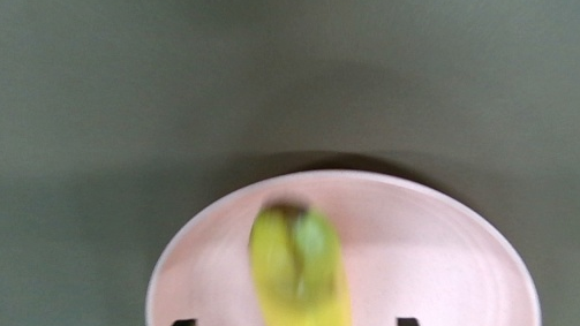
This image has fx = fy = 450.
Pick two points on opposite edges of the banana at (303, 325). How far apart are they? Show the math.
Actual span ≈ 4.3 cm
Opposite edges: (266, 325), (351, 325)
Apparent span = 351 - 266 = 85 px
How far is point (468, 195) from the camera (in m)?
0.218
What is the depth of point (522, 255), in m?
0.231
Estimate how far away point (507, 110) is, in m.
0.199
